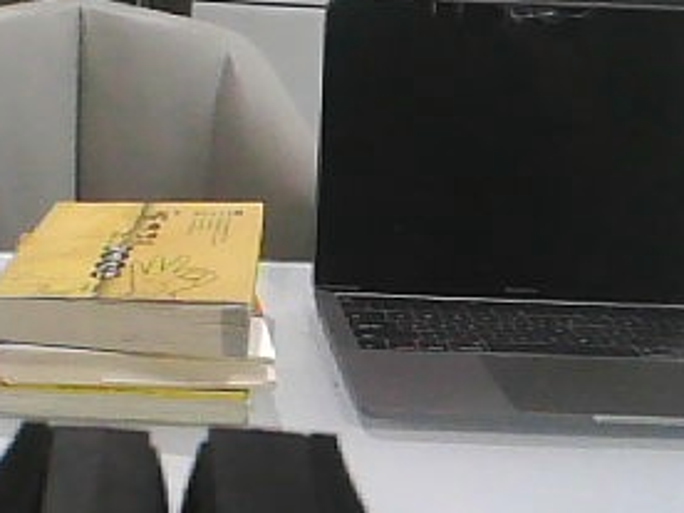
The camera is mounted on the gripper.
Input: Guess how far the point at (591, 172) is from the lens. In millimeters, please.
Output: about 876 mm
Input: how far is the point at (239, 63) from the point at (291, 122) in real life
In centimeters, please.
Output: about 9.0 cm
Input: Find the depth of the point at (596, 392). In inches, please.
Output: about 28.2 in
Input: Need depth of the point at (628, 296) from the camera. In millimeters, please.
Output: about 892 mm
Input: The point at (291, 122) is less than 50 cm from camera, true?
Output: no
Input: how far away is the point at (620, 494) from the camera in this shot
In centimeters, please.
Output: about 61.7 cm
